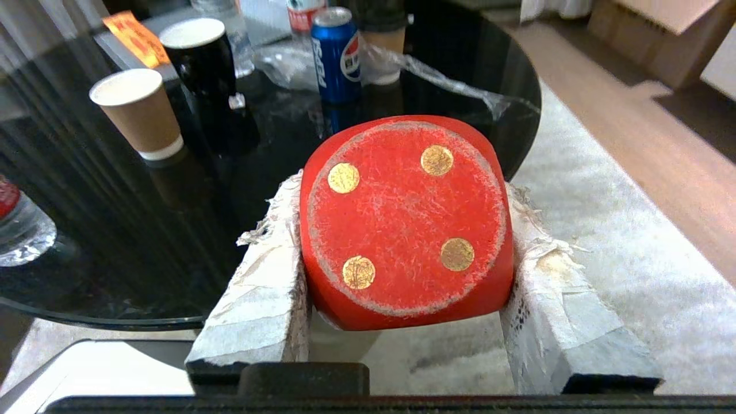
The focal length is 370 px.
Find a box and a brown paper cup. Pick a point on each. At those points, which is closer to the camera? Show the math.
Box: pixel (668, 33), depth: about 125.7 cm
Brown paper cup: pixel (129, 94), depth: about 42.9 cm
Comparison: 42.9 < 125.7
Closer to the camera: brown paper cup
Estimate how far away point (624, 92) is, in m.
1.289
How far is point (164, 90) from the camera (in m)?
0.451
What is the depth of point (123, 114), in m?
0.424
